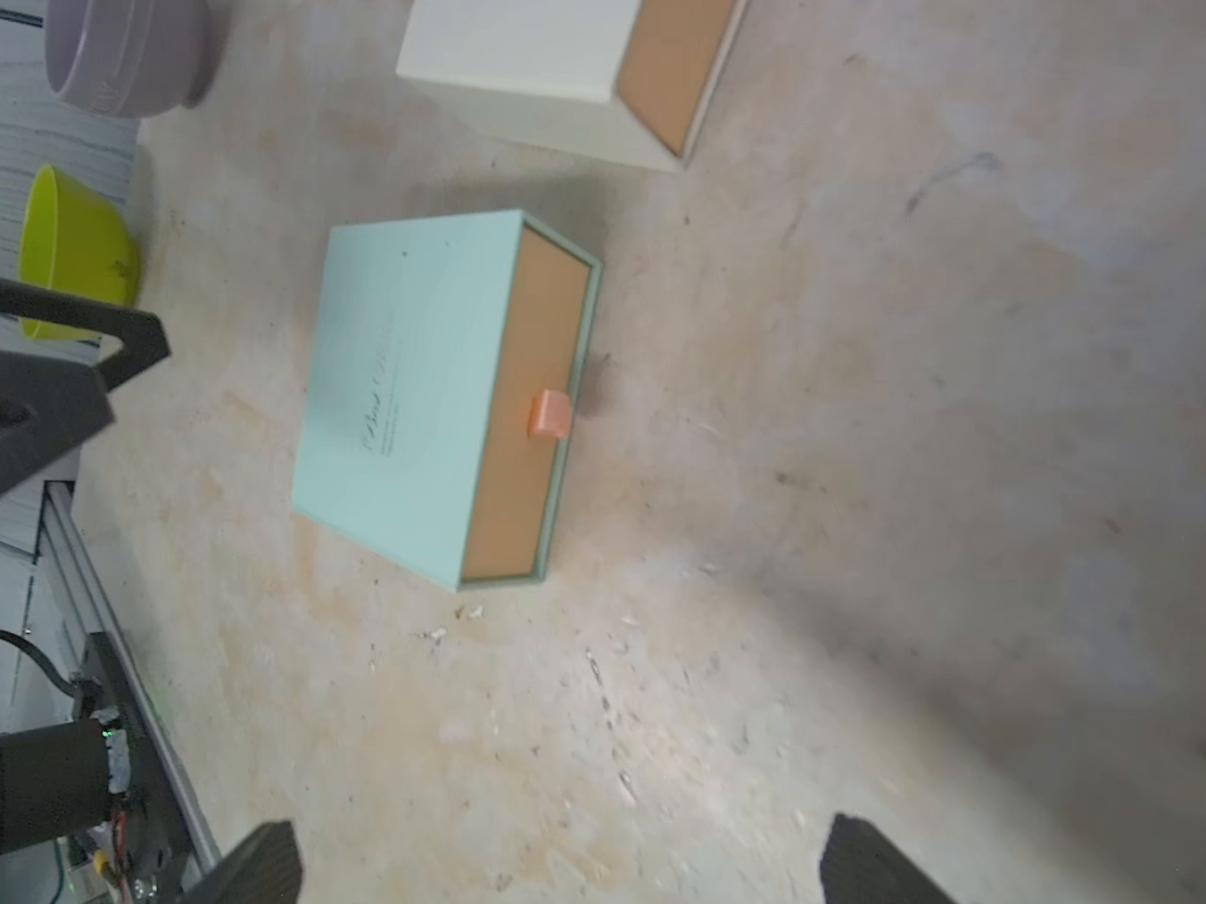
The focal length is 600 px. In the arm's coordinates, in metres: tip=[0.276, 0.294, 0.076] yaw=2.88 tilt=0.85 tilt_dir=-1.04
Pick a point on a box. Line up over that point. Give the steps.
Box: pixel (572, 25)
Where the gripper would land: (737, 738)
Offset right in the picture ≈ -0.022 m
Offset up in the picture ≈ 0.158 m
Picture right, in the arm's axes = (cos(yaw), sin(yaw)) = (cos(2.88), sin(2.88)) = (-0.966, 0.259)
Picture up, in the arm's axes = (-sin(yaw), cos(yaw)) = (-0.259, -0.966)
Move = offset right * picture right + offset up * picture up = -0.022 * (-0.966, 0.259) + 0.158 * (-0.259, -0.966) = (-0.020, -0.158) m
Target = tip + move = (0.276, 0.294) + (-0.020, -0.158) = (0.256, 0.136) m
Distance to move = sqrt((-0.020)^2 + (-0.158)^2) = 0.159 m
Lined up before the move (within 0.02 m)? 0.159 >= 0.02, so no
